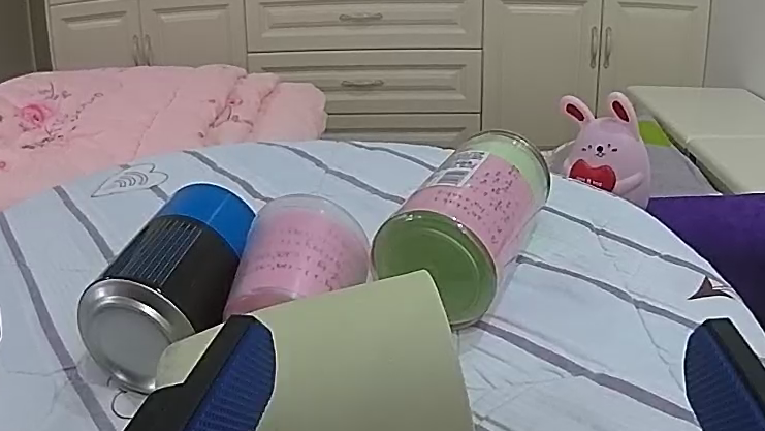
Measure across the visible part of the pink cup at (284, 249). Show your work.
Real span ≈ 6.1 cm
Opposite edges: (239, 262), (362, 229)
Span in the image = √((362 - 239)² + (262 - 229)²) = 127 px
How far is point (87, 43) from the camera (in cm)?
193.5
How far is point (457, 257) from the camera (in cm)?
29.7
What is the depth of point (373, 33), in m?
2.029
